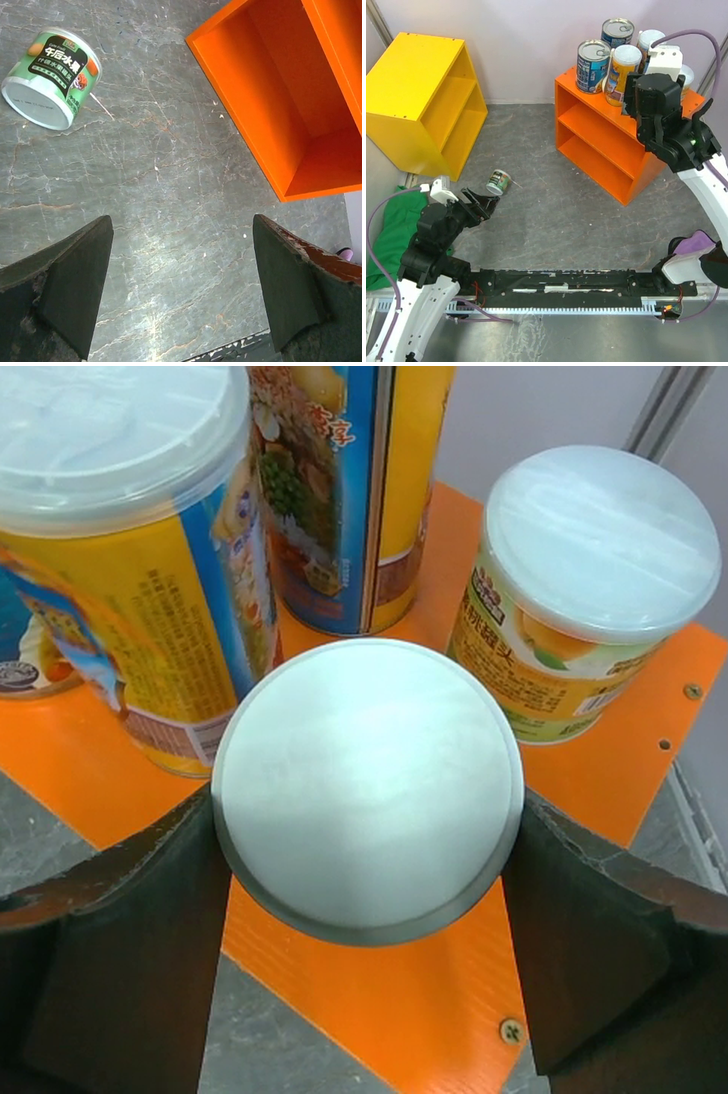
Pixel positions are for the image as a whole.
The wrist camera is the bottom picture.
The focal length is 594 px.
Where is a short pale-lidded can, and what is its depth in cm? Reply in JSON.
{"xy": [367, 767], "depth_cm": 12.3}
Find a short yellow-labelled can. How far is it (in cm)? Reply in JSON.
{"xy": [579, 595], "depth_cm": 17.2}
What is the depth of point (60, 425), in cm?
10.8
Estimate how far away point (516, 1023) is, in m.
0.200
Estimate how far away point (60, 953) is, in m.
0.063
